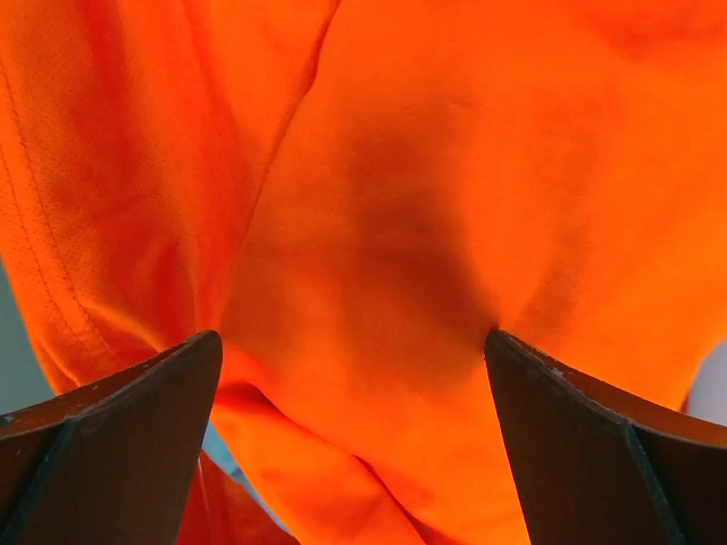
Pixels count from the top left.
am i right that the surface at (320, 436) is further from camera than the surface at (549, 81)
Answer in JSON.

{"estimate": true}

am i right that the surface at (487, 458) is further from camera than the surface at (177, 55)
Answer in JSON.

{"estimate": true}

am i right that the surface at (163, 91) is further from camera than the surface at (297, 523)
Answer in JSON.

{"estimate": false}

Depth of the surface at (216, 173) from the viewer in centimeters? Roughly is fine. Answer in JSON.

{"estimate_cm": 14}

Distance between the surface at (163, 91) and the surface at (549, 81) please
Answer in centimeters. Roughly is fine. Answer in JSON.

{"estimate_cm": 11}

